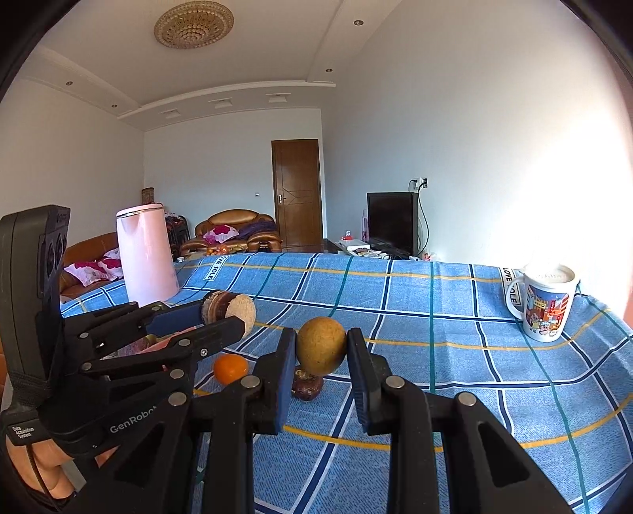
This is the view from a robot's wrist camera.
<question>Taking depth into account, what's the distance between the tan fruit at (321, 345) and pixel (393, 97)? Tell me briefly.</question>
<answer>The 3D distance between the tan fruit at (321, 345) and pixel (393, 97) comes to 228 cm.</answer>
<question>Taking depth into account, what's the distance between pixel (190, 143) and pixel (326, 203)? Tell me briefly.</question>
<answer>The 3D distance between pixel (190, 143) and pixel (326, 203) comes to 286 cm.</answer>
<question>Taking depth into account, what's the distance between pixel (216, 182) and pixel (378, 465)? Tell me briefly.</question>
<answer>The 3D distance between pixel (216, 182) and pixel (378, 465) comes to 454 cm.</answer>
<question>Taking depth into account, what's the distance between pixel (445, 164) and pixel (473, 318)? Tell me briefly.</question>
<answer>The 3D distance between pixel (445, 164) and pixel (473, 318) comes to 136 cm.</answer>
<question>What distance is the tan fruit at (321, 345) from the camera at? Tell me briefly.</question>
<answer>The distance from the camera to the tan fruit at (321, 345) is 11 cm.</answer>
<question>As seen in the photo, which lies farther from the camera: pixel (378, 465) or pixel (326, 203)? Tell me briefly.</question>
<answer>For pixel (378, 465) versus pixel (326, 203), the deeper object is pixel (326, 203).</answer>
